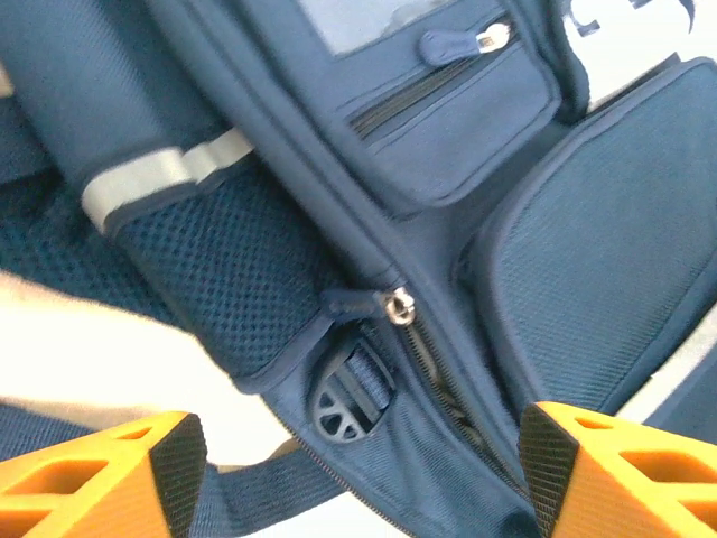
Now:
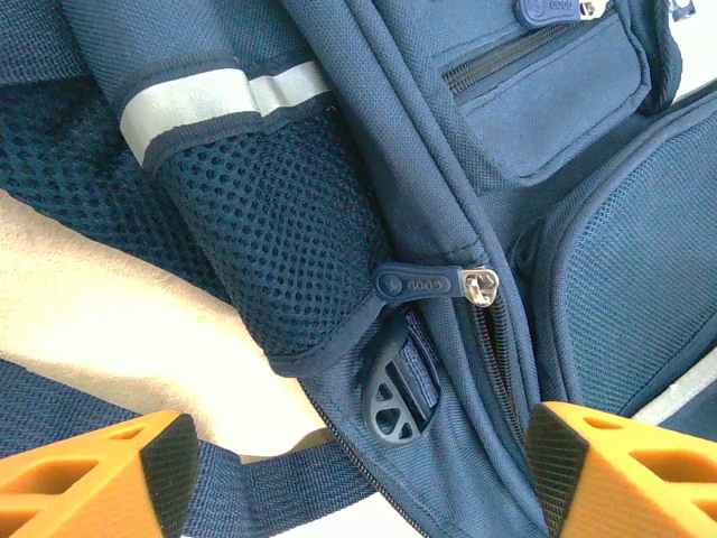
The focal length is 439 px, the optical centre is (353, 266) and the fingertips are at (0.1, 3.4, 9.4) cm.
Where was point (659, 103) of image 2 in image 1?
[575, 112]
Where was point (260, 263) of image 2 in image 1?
[207, 304]
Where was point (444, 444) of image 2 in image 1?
[399, 440]
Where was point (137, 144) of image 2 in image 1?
[96, 219]
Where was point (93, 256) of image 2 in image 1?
[74, 308]
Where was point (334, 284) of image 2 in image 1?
[278, 312]
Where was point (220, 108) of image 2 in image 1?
[159, 182]
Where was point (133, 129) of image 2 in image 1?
[92, 208]
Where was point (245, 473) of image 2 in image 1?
[226, 480]
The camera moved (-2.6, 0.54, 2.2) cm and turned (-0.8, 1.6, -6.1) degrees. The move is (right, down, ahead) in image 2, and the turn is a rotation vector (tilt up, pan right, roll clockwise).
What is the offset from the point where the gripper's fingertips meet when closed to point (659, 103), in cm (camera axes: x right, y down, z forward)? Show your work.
In image 1: (575, 112)
Lens distortion: small
Without the rotation = (575, 112) rotated by (0.8, -1.6, 6.1) degrees = (576, 131)
Disparity in x = 576 - 659 = -83 px
Pixels from centre = 576 - 353 = 223 px
Depth = (focal length · move right - pixels from centre · move ahead) / disparity = (439 · (-2.6) - 223 · 2.2) / (-83) = (-1141.4 - 490.6) / (-83) = -1632 / (-83) = 19.7 cm
Right of the camera ≈ 14.0 cm
Down from the camera ≈ -7.4 cm
Offset = (right, down, depth) - fingertips = (14.0, -7.4, 19.7) - (0.1, 3.4, 9.4) = (13.9, -10.8, 10.3) cm
If I closed now, would that point be between the fingertips? no
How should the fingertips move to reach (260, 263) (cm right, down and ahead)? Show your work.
In image 1: (207, 304)
Lens distortion: small
Without the rotation = (207, 304) rotated by (0.8, -1.6, 6.1) degrees = (190, 282)
Disparity in x = 190 - 260 = -70 px
Pixels from centre = 190 - 353 = -163 px
Depth = (focal length · move right - pixels from centre · move ahead) / disparity = (439 · (-2.6) - (-163) · 2.2) / (-70) = (-1141.4 - (-358.6)) / (-70) = -782.8 / (-70) = 11.2 cm
Right of the camera = (x - centre x) · depth / focal length = (260 - 353) · 11.2 / 439 = -2.4 cm
Down from the camera = (y - centre y) · depth / focal length = (263 - 266) · 11.2 / 439 = -0.1 cm
Offset = (right, down, depth) - fingertips = (-2.4, -0.1, 11.2) - (0.1, 3.4, 9.4) = (-2.5, -3.5, 1.8) cm
If I closed now, would that point be between the fingertips? no
